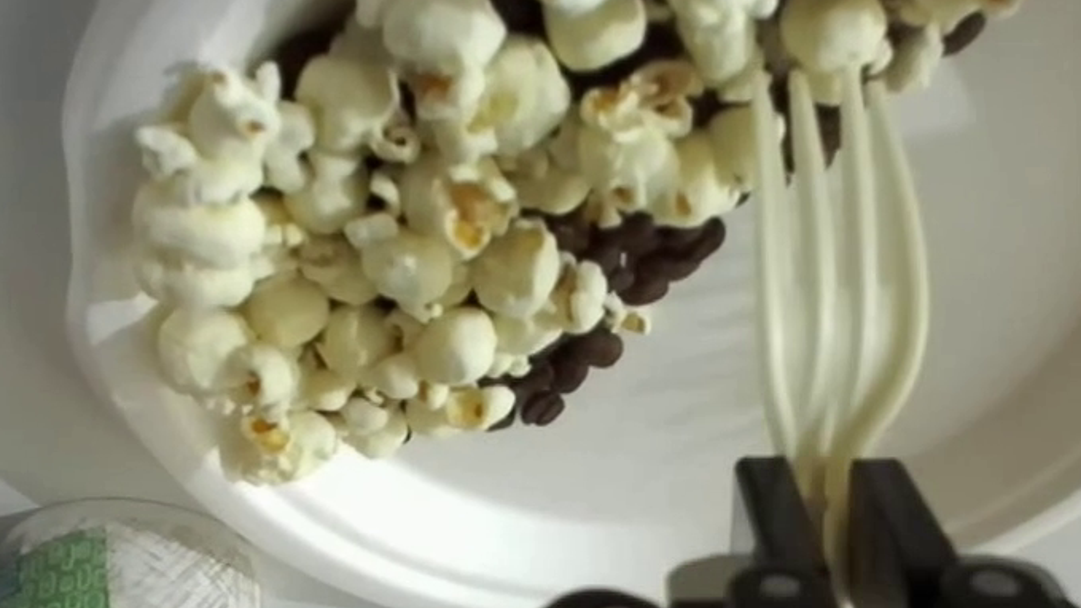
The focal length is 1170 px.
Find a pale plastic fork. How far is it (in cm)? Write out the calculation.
Pixel: (838, 276)
Edges: (760, 326), (927, 322)
Apparent span = √((927 − 760)² + (326 − 322)²) = 167 px
True span ≈ 2.4 cm
Distance from the camera = focal length × true span ÷ apparent span = 1170 × 2.4 ÷ 167 = 16.8 cm
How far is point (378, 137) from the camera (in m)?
0.171
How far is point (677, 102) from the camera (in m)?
0.169
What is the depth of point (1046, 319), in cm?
23.9
